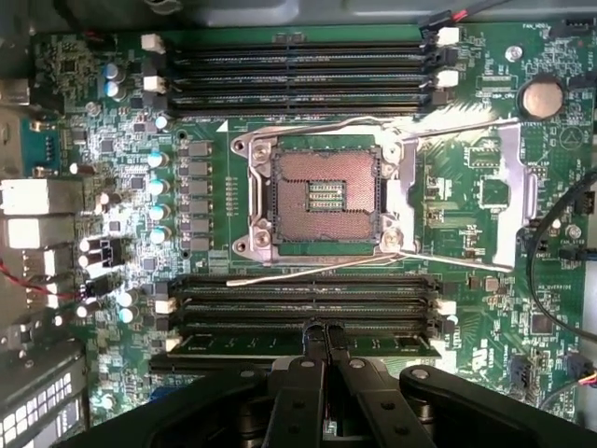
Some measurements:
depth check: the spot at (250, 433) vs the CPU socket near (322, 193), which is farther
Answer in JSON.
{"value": "CPU socket near (322, 193)"}
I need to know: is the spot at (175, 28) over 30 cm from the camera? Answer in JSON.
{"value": false}
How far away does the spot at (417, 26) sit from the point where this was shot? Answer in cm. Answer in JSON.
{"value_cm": 18.8}
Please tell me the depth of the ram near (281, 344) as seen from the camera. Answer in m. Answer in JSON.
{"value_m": 0.194}
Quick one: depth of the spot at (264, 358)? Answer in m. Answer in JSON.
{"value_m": 0.184}
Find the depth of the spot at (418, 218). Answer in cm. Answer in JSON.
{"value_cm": 20.0}
